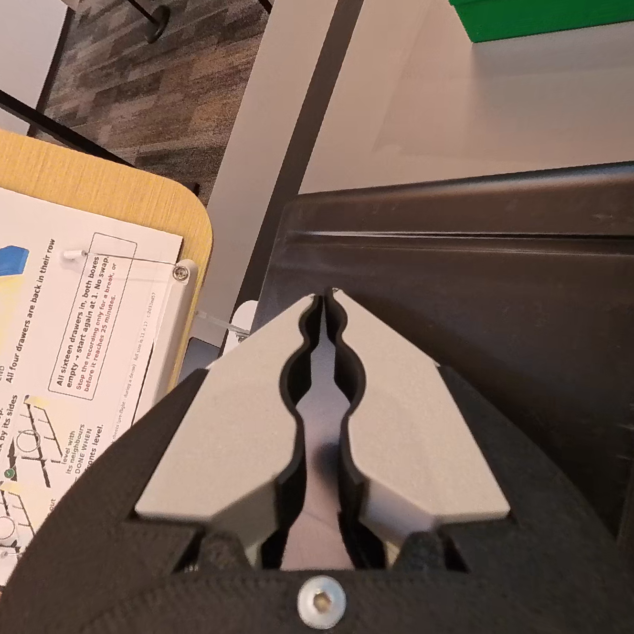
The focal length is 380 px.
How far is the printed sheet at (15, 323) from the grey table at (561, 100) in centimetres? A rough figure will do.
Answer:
48 centimetres
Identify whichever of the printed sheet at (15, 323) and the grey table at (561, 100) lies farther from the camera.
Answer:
the grey table
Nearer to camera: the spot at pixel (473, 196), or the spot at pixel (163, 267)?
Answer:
the spot at pixel (473, 196)
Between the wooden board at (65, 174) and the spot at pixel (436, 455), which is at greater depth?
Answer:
the wooden board at (65, 174)
